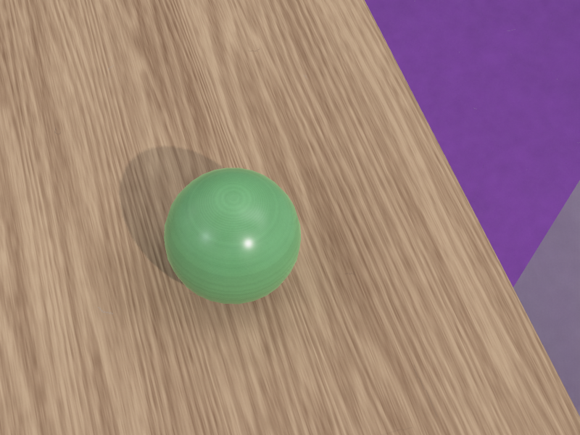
### how far is the ball at column 232, row 235 from the spot at pixel column 276, row 229 in real life
In m, please.
I get 0.018 metres.

### In three-dimensional space, how far apart are the spot at pixel column 259, row 225 and the spot at pixel column 475, row 241 in m?
About 0.118 metres.

### Where along the depth axis is the ball at column 232, row 235, counting from the camera in m?
Its depth is about 0.320 metres.

### Say which is nearer to the lens: the spot at pixel column 218, row 208 or the spot at pixel column 475, row 241.
The spot at pixel column 218, row 208 is closest.

### camera to the spot at pixel column 154, row 163 distance pls
In m, please.
The spot at pixel column 154, row 163 sits about 0.401 metres away.

### How far back from the lens is the spot at pixel column 175, row 202 in m?
Estimated at 0.338 metres.

